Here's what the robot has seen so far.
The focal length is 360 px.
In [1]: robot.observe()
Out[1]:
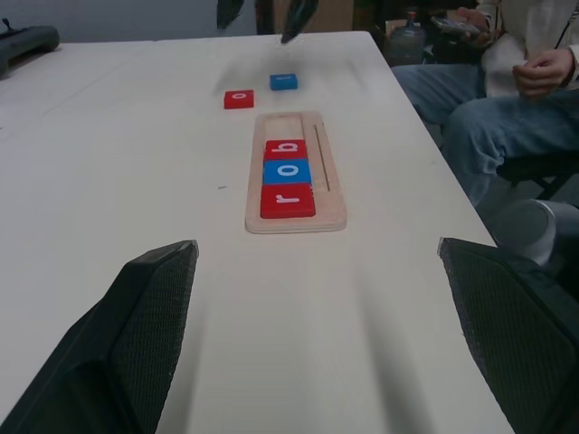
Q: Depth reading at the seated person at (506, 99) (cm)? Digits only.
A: 86.4
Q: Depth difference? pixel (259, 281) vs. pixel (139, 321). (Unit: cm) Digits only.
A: 11.7
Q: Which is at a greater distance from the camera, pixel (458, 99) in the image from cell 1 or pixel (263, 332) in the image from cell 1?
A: pixel (458, 99) in the image from cell 1
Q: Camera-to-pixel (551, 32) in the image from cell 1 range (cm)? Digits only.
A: 86.9
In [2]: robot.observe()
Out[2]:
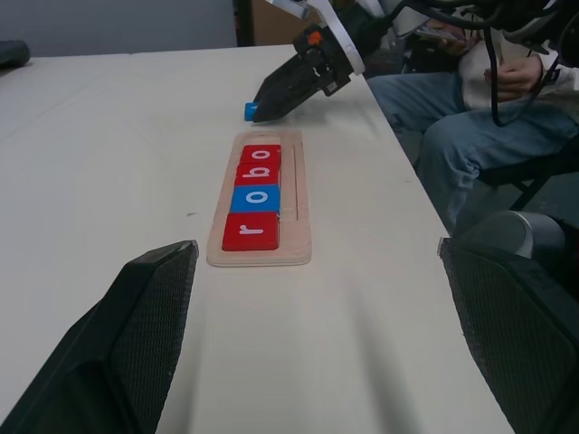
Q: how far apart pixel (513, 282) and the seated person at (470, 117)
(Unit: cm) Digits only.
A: 93.7
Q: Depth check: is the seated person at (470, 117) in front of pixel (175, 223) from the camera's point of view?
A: No
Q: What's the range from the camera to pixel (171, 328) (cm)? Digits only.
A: 8.2
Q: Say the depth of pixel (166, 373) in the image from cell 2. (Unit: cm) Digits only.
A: 7.8
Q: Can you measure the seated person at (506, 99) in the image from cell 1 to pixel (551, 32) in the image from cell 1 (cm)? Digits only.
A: 20.4
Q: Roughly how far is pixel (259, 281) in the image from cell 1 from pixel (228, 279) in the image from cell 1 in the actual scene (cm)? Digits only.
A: 1.6
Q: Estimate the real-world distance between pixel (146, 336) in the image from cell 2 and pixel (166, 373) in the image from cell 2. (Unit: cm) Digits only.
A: 1.4
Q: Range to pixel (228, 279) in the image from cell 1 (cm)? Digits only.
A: 18.5
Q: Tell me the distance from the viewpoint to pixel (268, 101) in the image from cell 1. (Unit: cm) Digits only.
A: 38.3
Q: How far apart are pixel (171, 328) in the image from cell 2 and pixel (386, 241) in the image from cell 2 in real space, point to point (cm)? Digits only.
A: 16.4
